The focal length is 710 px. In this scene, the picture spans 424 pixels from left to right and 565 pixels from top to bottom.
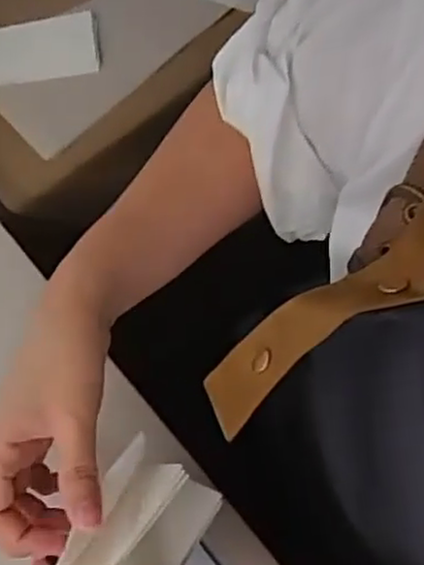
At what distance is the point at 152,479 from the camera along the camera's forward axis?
370mm

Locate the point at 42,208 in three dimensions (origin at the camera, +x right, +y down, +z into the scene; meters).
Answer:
(-0.135, -0.058, 0.553)

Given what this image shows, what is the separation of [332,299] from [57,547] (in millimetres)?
198

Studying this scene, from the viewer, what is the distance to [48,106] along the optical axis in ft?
1.876

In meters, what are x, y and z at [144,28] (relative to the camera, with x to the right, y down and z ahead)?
(-0.057, -0.207, 0.590)

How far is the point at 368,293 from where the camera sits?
0.284 m

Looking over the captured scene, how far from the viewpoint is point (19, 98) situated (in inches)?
22.45

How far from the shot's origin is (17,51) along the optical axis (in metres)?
0.601

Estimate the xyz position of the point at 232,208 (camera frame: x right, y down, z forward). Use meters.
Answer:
(0.012, -0.046, 0.455)

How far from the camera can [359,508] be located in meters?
0.369

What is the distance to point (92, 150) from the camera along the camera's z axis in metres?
0.558

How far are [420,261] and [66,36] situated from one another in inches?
16.99

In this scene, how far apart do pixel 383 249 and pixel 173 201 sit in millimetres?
156

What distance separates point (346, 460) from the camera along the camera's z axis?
0.364 m

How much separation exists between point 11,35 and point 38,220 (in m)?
0.170

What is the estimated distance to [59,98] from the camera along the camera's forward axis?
575 mm
